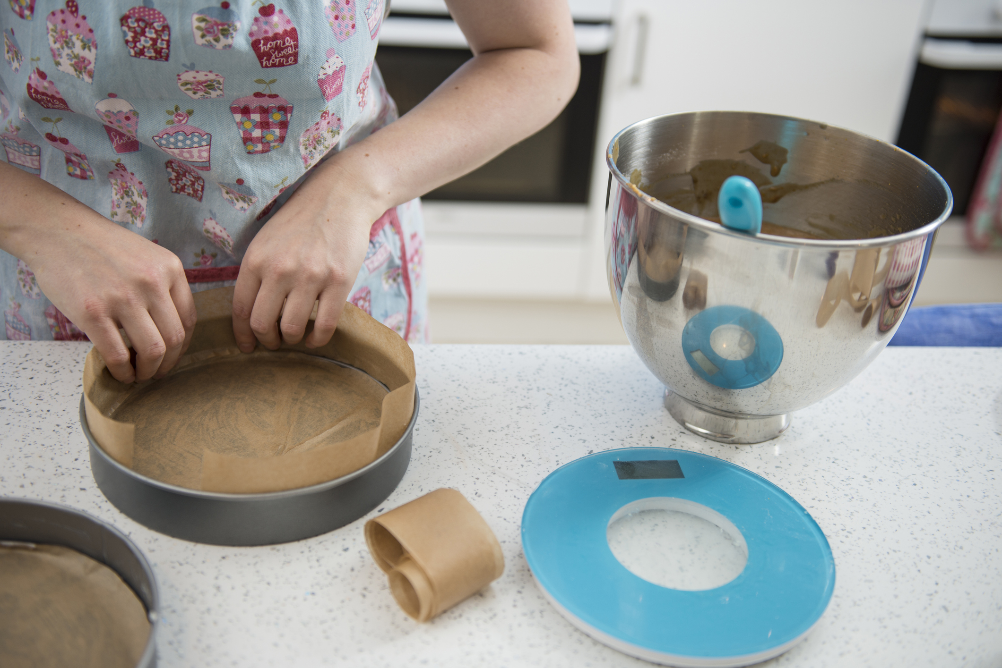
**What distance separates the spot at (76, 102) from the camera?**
Roughly 69.4 centimetres from the viewpoint.

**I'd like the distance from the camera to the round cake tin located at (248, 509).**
Its depth is about 56.6 centimetres.

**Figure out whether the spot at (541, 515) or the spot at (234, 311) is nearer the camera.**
The spot at (541, 515), it seems.

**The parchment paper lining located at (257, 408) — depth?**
66.9 centimetres or so.

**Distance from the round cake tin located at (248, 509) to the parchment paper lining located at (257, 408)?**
approx 11.6 centimetres

